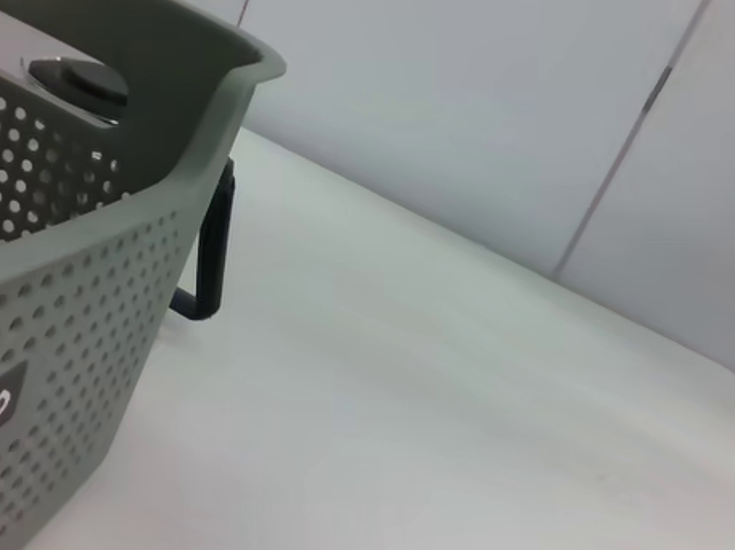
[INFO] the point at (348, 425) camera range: 54 centimeters
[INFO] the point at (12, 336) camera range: 25 centimeters
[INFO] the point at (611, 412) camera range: 71 centimeters
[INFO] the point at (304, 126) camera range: 97 centimeters
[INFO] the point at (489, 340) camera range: 73 centimeters
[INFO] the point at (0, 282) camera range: 22 centimeters
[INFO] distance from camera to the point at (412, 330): 69 centimeters
